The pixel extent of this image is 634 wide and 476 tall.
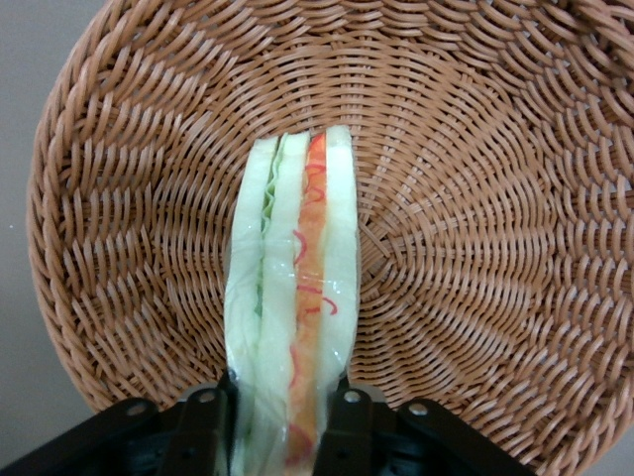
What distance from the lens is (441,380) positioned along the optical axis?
0.722 feet

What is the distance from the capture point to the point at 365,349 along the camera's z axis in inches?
8.60

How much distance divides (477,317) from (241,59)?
0.183 metres

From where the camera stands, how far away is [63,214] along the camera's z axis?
173 millimetres

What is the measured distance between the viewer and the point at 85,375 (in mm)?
183

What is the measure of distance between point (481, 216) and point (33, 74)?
252mm

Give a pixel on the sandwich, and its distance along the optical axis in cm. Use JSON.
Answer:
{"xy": [295, 327], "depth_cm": 13.2}

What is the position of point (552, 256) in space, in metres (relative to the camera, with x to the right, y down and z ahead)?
(0.126, 0.007, 0.206)

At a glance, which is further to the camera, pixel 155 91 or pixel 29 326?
pixel 29 326

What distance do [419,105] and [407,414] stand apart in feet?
0.479

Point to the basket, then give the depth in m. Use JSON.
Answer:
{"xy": [475, 248], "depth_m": 0.201}

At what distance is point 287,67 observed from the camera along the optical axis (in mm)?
188

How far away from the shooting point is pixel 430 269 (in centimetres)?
20.6

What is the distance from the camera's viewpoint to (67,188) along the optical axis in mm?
172

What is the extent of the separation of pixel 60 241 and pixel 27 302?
9.6cm

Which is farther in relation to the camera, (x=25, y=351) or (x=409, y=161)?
(x=25, y=351)

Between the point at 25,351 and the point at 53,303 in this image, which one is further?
the point at 25,351

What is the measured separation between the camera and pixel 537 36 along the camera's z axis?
15.8 centimetres

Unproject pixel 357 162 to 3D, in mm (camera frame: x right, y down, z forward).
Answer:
(19, -42, 197)
